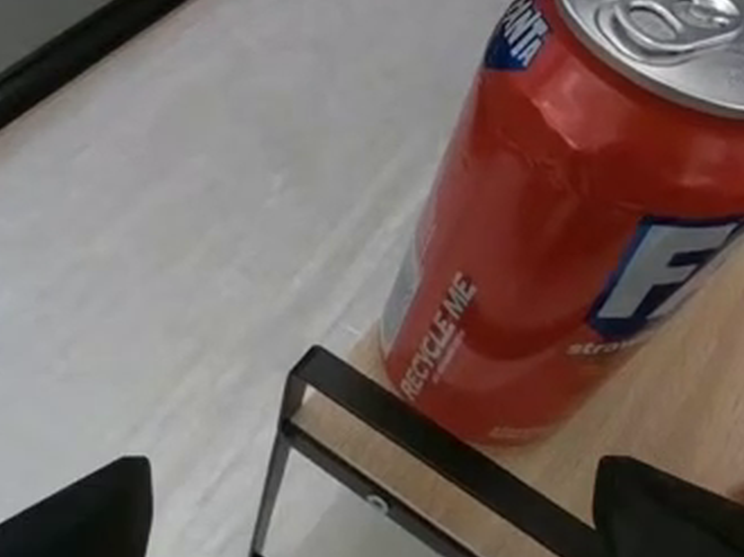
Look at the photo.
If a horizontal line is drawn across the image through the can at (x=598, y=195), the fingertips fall below it.
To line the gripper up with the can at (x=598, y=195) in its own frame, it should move 1.6 in to the right and 1.5 in up.
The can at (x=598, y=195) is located 2.6 in from the end effector's fingertips.
